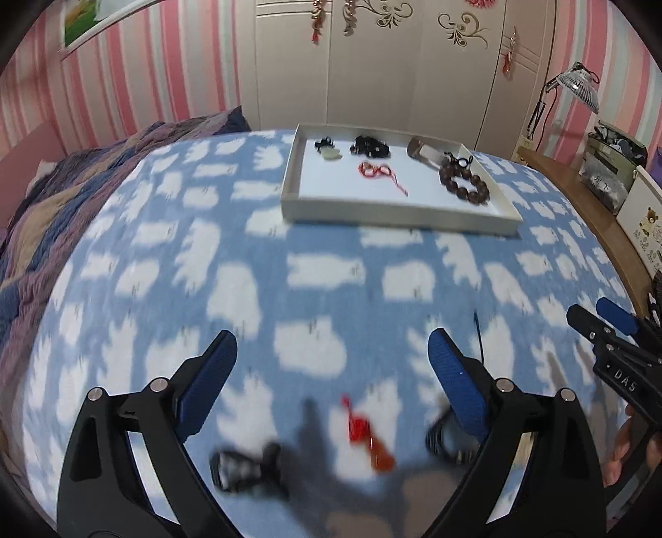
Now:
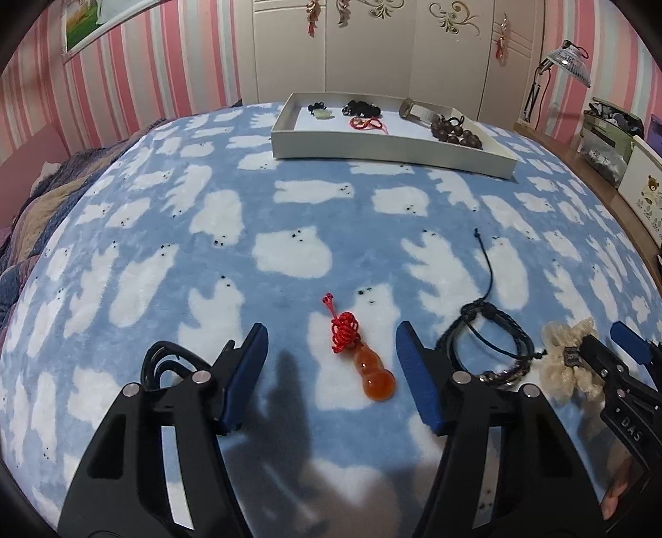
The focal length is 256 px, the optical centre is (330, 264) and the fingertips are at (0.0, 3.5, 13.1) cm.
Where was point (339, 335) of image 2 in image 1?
[354, 431]
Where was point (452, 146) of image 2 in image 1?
[461, 210]
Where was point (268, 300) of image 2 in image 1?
[294, 397]
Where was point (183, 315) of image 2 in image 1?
[219, 411]
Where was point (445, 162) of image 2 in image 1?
[453, 225]
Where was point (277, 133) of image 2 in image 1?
[286, 200]
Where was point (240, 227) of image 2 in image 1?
[258, 317]
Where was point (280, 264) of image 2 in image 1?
[301, 360]
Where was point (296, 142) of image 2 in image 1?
[306, 208]
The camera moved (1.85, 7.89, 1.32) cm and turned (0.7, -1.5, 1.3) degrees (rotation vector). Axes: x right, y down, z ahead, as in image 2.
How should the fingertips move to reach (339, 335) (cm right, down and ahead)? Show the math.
In image 1: (354, 431)
Lens distortion: too large to triangulate
Estimated depth ≈ 12.8 cm
Right of the camera ≈ 0.4 cm
Down from the camera ≈ 3.7 cm
Offset = (right, down, depth) − fingertips = (0.4, 3.7, 12.8) − (0.0, 3.5, 13.1) = (0.4, 0.2, -0.3) cm
Would the fingertips close on that exact spot? yes
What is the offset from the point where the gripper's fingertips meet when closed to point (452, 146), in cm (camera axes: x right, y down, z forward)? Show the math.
In image 1: (461, 210)
Lens distortion: too large to triangulate
Estimated depth ≈ 25.8 cm
Right of the camera ≈ 14.6 cm
Down from the camera ≈ -14.1 cm
Offset = (right, down, depth) − fingertips = (14.6, -14.1, 25.8) − (0.0, 3.5, 13.1) = (14.6, -17.6, 12.7) cm
Would the fingertips close on that exact spot? no
